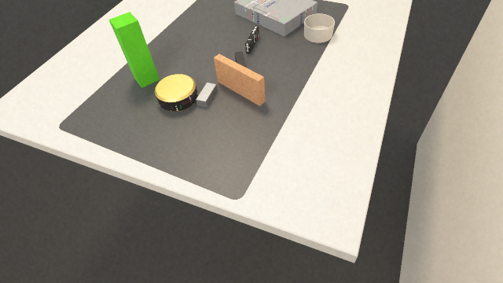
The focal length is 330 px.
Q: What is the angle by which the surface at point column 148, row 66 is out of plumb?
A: About 0 degrees
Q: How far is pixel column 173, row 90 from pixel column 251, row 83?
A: About 162 mm
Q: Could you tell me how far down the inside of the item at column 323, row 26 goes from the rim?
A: About 30 mm
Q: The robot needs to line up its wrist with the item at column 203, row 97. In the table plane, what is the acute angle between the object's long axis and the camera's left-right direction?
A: About 70 degrees
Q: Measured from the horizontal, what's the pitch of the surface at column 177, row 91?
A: About 0 degrees
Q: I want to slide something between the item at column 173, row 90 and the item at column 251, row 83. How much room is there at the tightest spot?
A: About 52 mm
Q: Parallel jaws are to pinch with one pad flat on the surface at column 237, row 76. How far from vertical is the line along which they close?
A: About 90 degrees
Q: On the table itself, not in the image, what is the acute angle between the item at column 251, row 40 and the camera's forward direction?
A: About 22 degrees
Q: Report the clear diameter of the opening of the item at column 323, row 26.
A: About 69 mm
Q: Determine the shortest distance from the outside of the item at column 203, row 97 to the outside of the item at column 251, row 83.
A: About 19 mm
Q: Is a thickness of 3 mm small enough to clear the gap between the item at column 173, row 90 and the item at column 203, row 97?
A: Yes
